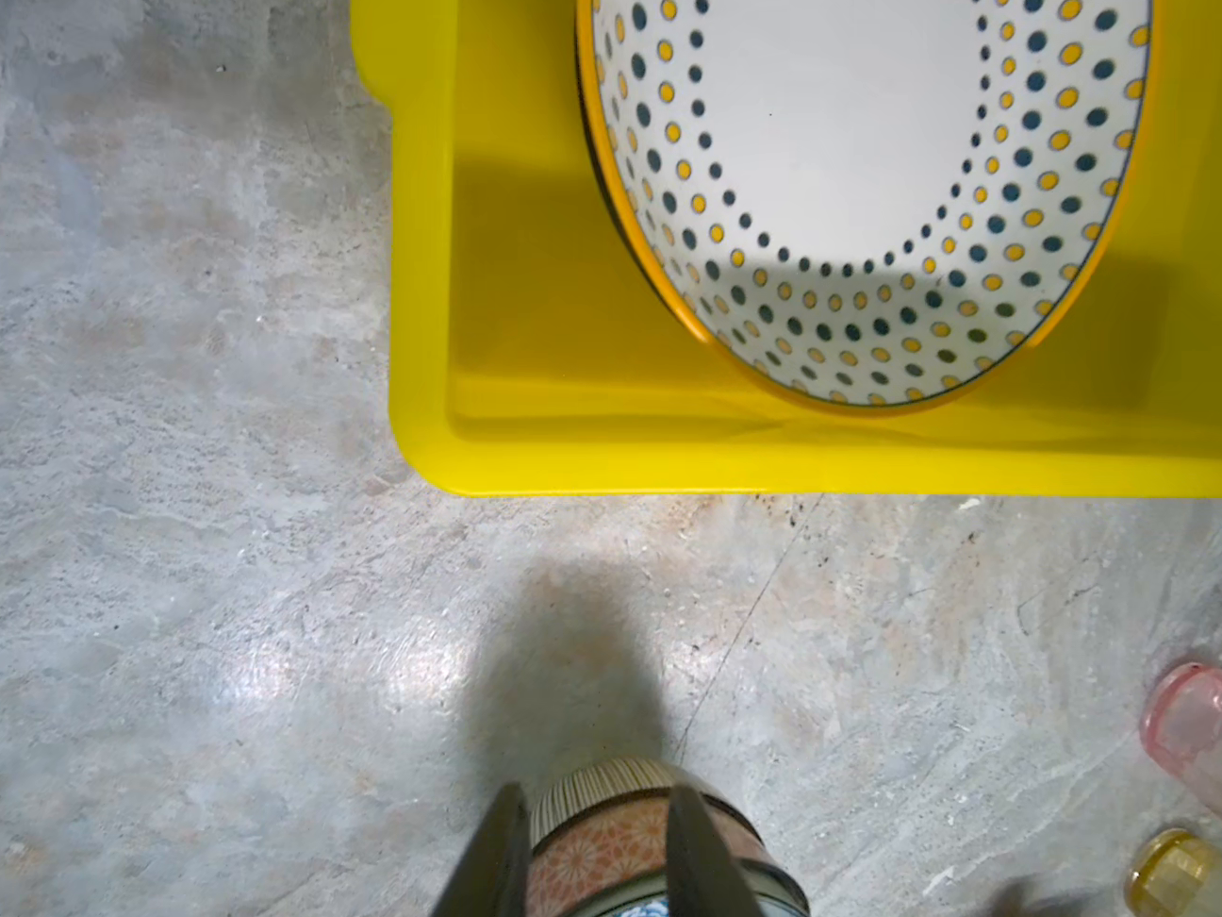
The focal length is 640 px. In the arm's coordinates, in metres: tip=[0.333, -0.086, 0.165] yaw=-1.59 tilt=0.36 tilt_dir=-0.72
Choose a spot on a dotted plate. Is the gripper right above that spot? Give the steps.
Dotted plate: at (868, 42)
Spot straight below the gripper: (490, 508)
Gap right in the picture ~ 0.125 m
Gap up in the picture ~ 0.150 m
Picture right, in the arm's axes = (cos(yaw), sin(yaw)) = (cos(-1.59), sin(-1.59)) = (-0.019, -1.000)
Picture up, in the arm's axes = (-sin(yaw), cos(yaw)) = (1.000, -0.019)
Move = gap right * picture right + gap up * picture up = 0.125 * (-0.019, -1.000) + 0.150 * (1.000, -0.019) = (0.148, -0.128) m
New position = tip + move = (0.333, -0.086) + (0.148, -0.128) = (0.481, -0.214) m
Length of the move = sqrt(0.148**2 + (-0.128)**2) = 0.196 m
Lined up (within 0.02 m)? 0.196 >= 0.02, so no
